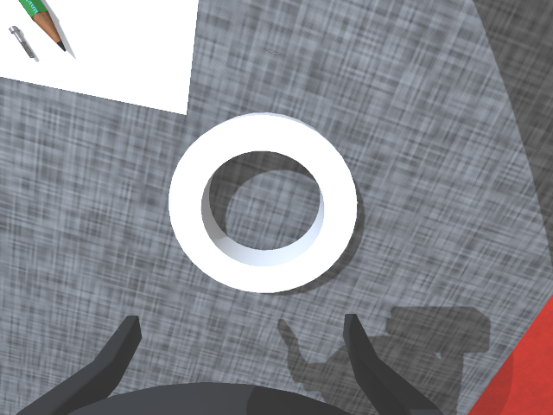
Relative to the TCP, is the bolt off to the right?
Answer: No
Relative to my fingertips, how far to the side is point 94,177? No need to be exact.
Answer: 0.11 meters left
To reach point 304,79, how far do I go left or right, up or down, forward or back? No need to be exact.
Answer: 0.03 meters right, then 0.09 meters up, then 0.12 meters forward
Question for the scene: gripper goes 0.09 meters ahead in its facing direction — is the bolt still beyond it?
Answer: Yes
